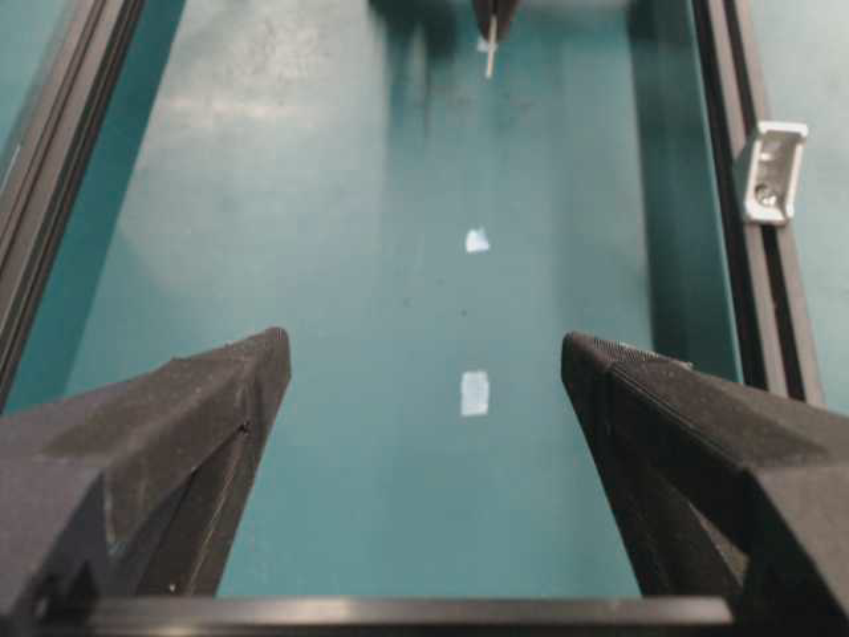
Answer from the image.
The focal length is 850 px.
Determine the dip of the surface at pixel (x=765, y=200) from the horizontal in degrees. 5°.
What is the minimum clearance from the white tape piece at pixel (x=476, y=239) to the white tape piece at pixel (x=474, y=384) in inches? 2.2 in.
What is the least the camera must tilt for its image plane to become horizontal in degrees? 29°.
